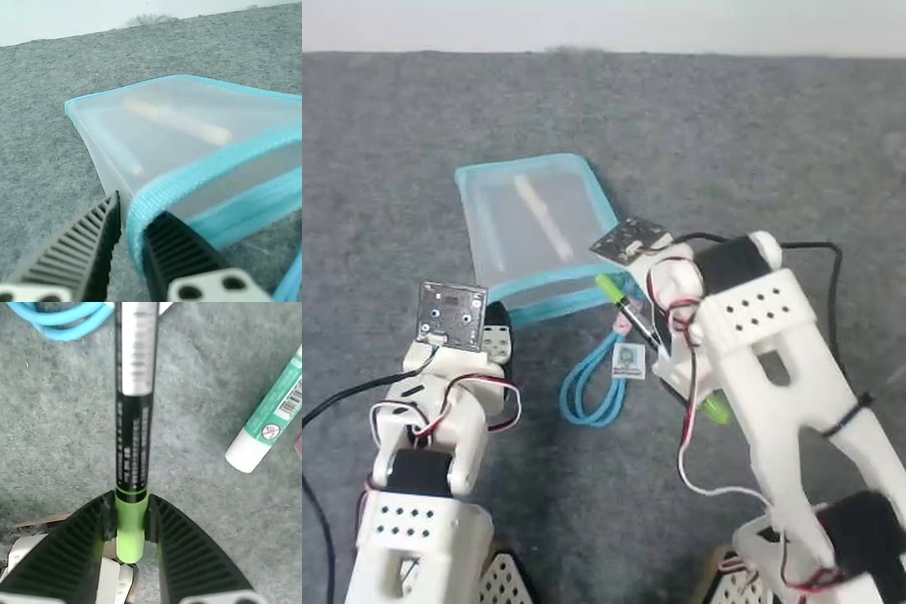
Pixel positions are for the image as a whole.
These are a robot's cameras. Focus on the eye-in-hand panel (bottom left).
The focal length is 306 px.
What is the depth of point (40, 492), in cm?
22.3
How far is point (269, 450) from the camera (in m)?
0.197
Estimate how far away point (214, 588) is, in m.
0.082
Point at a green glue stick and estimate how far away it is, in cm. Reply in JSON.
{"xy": [282, 399], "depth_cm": 16.3}
